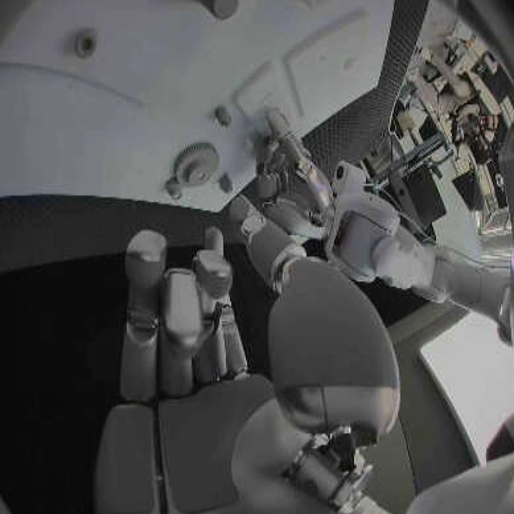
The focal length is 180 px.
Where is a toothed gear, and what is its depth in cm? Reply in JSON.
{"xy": [197, 163], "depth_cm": 19.5}
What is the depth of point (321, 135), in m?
0.30
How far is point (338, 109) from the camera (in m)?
0.24
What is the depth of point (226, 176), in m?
0.28
